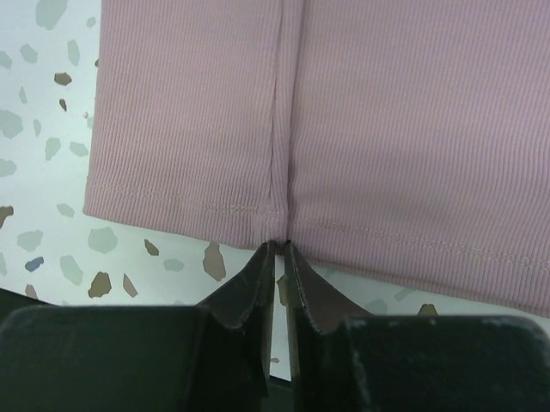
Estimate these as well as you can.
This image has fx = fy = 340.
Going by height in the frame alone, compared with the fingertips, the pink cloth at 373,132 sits higher.
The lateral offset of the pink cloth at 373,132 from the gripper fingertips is 3.8 cm to the right.
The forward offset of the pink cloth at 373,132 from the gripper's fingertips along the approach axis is 2.9 cm.
